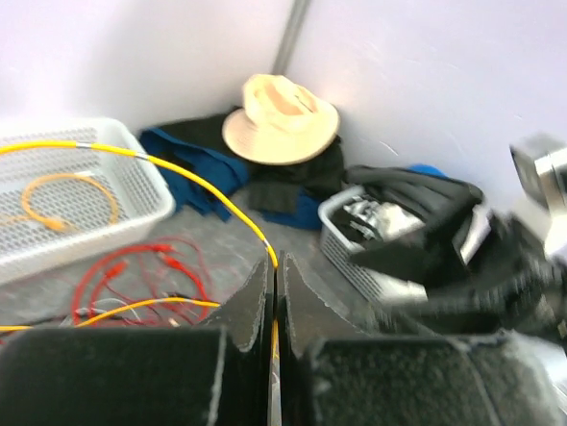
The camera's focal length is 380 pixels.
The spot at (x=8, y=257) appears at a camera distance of 18 inches.
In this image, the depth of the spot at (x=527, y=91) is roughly 25 inches.
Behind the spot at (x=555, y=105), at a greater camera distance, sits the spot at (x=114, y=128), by 4 inches.
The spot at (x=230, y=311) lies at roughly 3 inches from the camera.
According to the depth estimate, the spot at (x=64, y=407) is 1 inch from the camera.
